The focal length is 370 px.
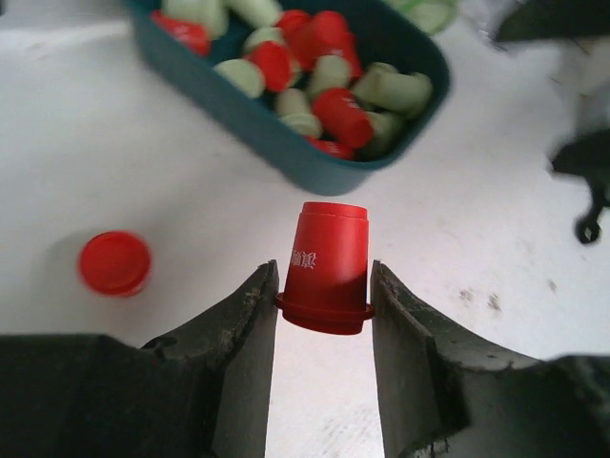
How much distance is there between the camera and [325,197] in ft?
0.962

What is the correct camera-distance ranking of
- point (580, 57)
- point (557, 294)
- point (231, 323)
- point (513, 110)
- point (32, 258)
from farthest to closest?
point (580, 57), point (513, 110), point (557, 294), point (32, 258), point (231, 323)

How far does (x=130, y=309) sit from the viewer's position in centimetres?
22.7

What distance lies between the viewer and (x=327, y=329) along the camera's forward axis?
4.63 inches

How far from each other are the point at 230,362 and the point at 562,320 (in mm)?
333

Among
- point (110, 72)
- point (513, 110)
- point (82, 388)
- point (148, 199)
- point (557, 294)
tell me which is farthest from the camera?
point (513, 110)

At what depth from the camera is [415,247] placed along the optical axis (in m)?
0.300

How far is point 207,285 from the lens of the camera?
0.245 m

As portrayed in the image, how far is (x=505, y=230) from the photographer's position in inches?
12.99

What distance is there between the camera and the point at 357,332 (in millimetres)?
119

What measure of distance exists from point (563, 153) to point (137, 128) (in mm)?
266

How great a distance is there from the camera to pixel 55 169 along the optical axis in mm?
249

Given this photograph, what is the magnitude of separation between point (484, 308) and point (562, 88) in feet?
1.062

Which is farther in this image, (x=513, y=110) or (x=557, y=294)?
(x=513, y=110)

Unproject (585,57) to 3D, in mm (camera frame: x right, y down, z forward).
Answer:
(366, -226, 482)

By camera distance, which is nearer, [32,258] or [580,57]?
[32,258]

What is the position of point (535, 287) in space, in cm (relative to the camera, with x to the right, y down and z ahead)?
(19.4, 4.8, 31.1)

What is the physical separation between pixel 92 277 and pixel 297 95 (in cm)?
19.5

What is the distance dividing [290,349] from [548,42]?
0.727 ft

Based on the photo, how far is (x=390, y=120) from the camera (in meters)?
0.293

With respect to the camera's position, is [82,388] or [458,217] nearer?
[82,388]

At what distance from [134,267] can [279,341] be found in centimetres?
10.1

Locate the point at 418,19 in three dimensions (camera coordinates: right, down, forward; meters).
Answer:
(0.109, -0.203, 0.356)
